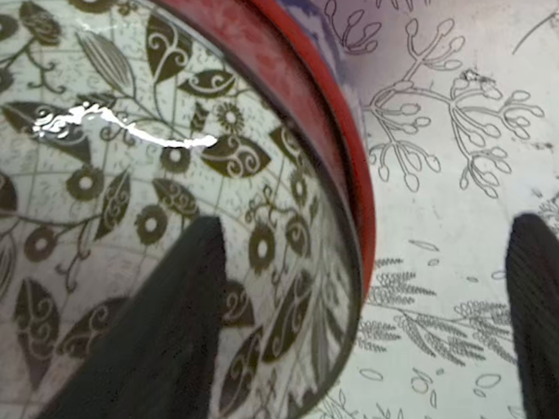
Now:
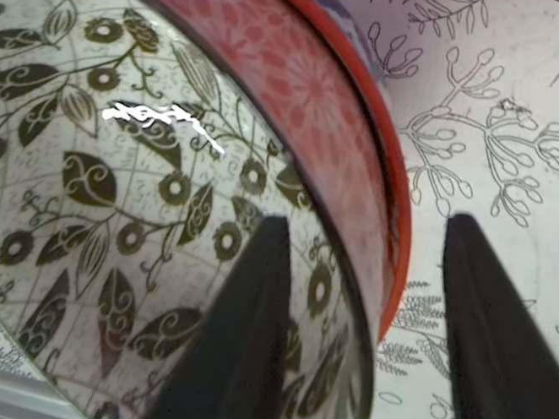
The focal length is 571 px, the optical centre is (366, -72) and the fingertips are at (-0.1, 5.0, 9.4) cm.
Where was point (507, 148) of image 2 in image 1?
[472, 119]
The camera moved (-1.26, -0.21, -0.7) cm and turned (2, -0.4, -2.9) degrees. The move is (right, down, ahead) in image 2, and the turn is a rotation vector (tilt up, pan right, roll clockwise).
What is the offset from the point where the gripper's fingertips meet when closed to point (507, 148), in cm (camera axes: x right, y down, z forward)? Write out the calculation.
Match in image 1: (472, 119)
Lens distortion: small
With the camera's turn undone = (472, 119) rotated by (-2, 0.4, 2.9) degrees = (467, 147)
Disparity in x = 467 - 507 = -40 px
Pixels from centre = 467 - 366 = 101 px
Depth = (focal length * move right - pixels from centre * move ahead) / disparity = (571 * (-1.26) - 101 * (-0.7)) / (-40) = (-719.46 - (-70.7)) / (-40) = -648.76 / (-40) = 16.2 cm
Right of the camera ≈ 4.0 cm
Down from the camera ≈ 5.9 cm
Offset = (right, down, depth) - fingertips = (4.0, 5.9, 16.2) - (-0.1, 5.0, 9.4) = (4.1, 0.9, 6.8) cm
Between the fingers? no
